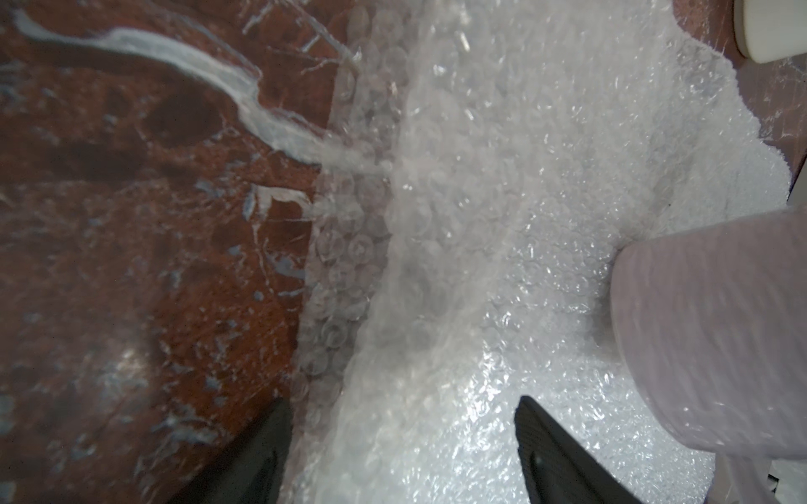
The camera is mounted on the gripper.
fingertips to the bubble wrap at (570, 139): 5.4 inches
